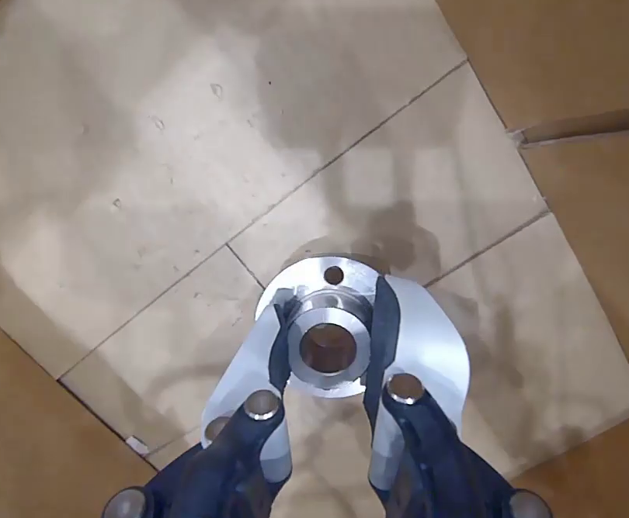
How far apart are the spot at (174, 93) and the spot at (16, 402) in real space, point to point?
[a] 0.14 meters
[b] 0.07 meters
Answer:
[a]
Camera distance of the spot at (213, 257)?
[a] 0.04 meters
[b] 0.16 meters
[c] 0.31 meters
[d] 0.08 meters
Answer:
[b]
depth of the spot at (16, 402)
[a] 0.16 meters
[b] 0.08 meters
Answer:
[a]
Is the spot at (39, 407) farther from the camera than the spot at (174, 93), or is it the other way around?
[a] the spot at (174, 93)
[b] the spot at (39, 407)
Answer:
[b]
